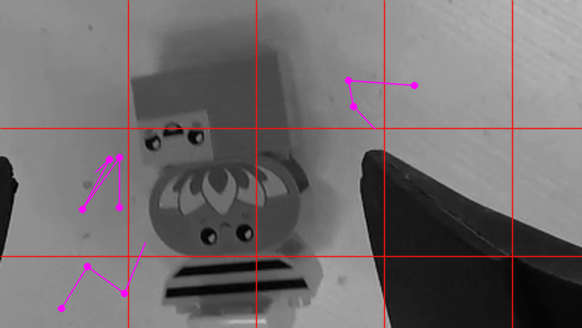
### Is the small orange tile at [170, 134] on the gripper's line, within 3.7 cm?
nope

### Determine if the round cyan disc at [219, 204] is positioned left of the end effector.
nope

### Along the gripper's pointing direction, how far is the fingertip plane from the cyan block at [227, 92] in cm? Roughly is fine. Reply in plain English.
7 cm.

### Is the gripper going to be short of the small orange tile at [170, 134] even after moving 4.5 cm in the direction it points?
yep

